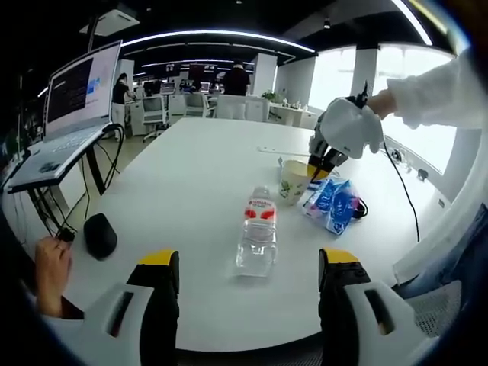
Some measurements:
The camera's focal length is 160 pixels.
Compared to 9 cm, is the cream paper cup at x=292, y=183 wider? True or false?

False

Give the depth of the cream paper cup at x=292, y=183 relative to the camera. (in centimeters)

31.2

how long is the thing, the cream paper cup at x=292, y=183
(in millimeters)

98

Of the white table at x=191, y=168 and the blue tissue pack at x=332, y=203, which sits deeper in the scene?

white table

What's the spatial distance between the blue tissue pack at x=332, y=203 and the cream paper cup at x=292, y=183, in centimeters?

9.9

